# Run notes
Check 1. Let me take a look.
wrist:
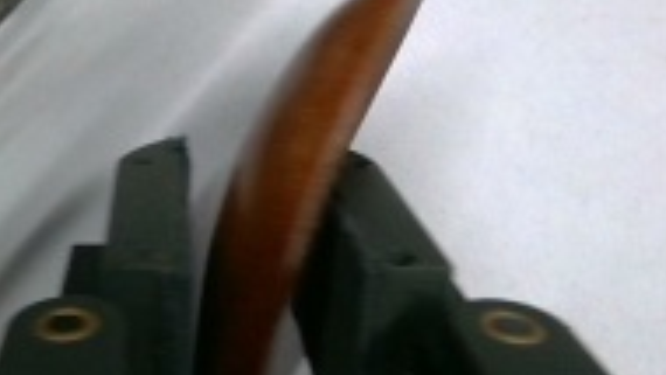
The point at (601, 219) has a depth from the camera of thirteen centimetres.
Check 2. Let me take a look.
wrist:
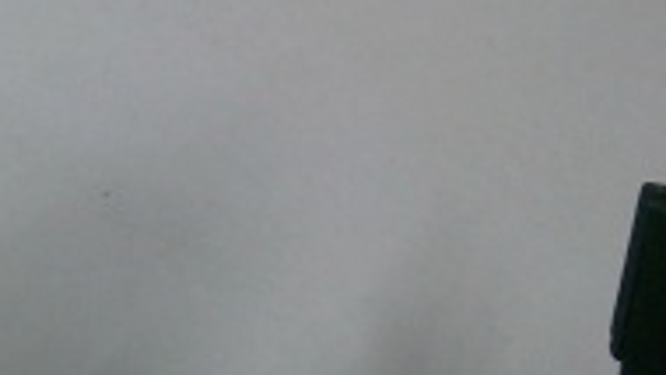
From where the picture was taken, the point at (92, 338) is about thirteen centimetres away.
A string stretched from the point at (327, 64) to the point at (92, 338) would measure nine centimetres.
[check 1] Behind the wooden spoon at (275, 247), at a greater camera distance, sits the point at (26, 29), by four centimetres.
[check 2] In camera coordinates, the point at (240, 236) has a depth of fifteen centimetres.
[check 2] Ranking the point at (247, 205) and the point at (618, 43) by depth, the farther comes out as the point at (618, 43).
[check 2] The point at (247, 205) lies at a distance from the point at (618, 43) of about eleven centimetres.
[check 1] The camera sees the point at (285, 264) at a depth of eight centimetres.
